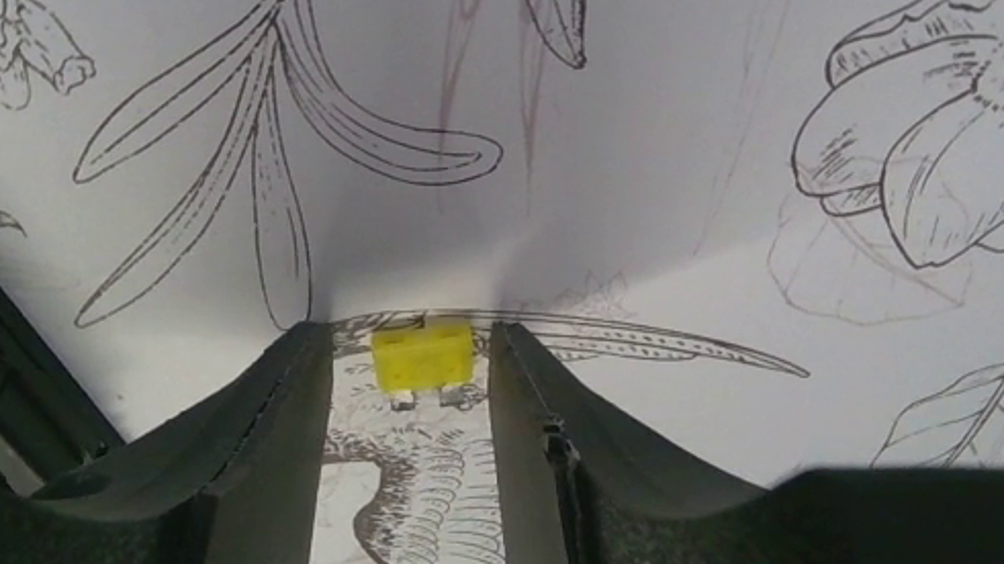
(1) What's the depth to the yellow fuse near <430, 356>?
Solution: Maybe 15 cm.
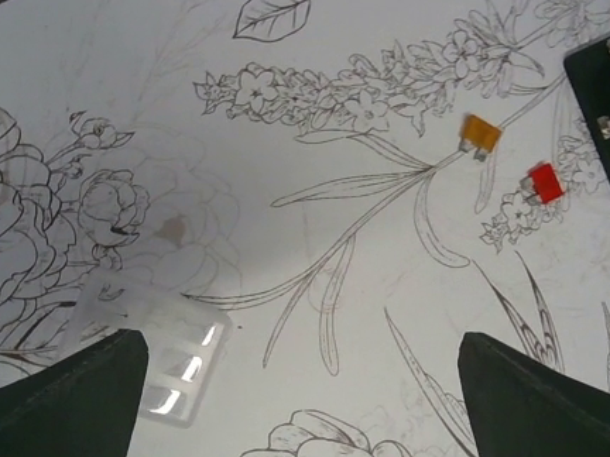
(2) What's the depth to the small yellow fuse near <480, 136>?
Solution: Maybe 28 cm.
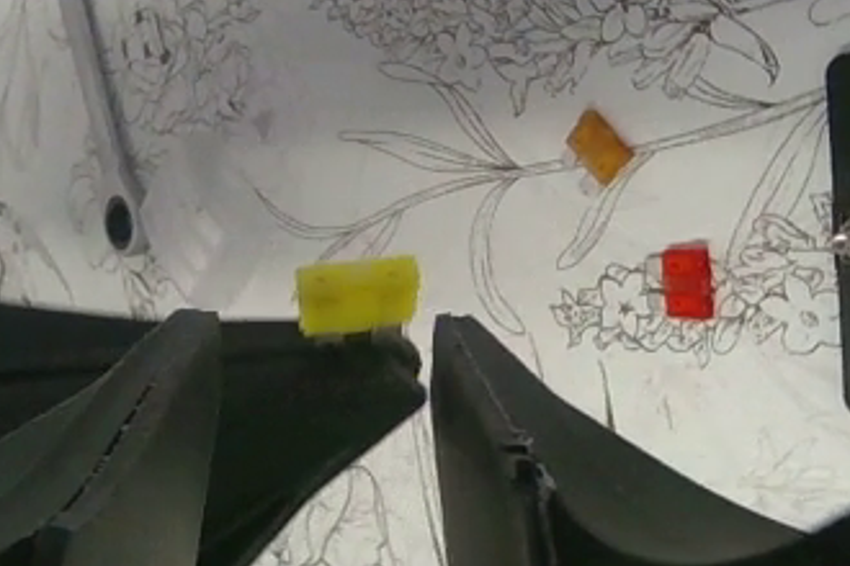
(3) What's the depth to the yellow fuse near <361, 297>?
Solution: Maybe 16 cm.
